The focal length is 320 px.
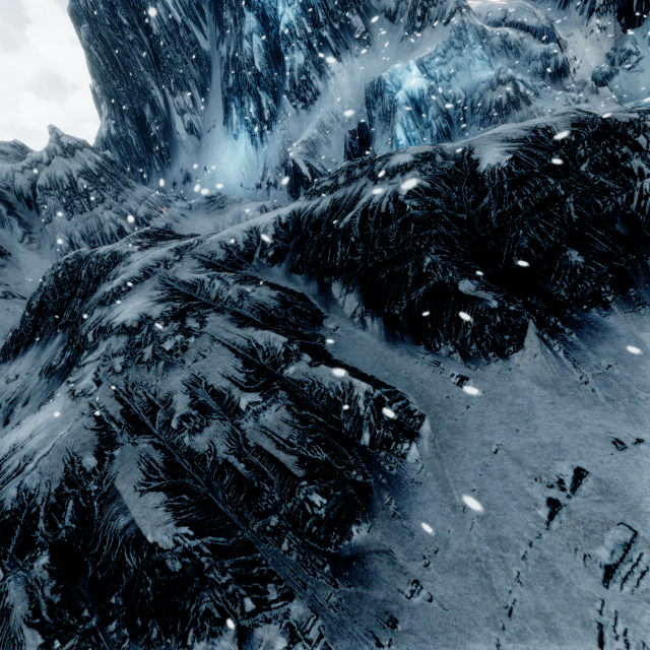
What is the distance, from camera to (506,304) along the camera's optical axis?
12.1 ft

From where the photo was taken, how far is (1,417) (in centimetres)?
623

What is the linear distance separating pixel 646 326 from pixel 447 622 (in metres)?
3.27

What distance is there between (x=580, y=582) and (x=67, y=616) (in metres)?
3.77

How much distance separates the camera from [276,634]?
2254 mm

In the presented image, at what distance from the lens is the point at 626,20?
507 inches

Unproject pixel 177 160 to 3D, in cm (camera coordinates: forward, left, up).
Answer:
(2498, 1136, 1261)

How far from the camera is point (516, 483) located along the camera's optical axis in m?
2.63

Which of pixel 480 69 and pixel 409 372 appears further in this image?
pixel 480 69

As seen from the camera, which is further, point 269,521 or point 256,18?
point 256,18

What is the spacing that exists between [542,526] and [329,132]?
60.0 feet

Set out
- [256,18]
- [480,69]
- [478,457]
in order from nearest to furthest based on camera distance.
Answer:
[478,457] < [480,69] < [256,18]

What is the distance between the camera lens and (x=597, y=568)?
7.11ft

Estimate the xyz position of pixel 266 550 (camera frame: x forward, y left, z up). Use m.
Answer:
(2.61, 0.47, -1.81)

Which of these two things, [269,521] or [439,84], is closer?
[269,521]

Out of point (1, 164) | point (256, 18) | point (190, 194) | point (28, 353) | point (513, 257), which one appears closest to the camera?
point (513, 257)

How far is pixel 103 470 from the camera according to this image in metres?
3.22

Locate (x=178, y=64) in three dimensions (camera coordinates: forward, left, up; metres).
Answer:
(23.88, 10.78, 19.14)

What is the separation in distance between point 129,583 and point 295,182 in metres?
16.4

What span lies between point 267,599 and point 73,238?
16.8 meters

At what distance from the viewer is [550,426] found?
2.90 meters

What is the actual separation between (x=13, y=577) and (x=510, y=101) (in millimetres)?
14111

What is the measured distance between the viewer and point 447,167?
4.69 m
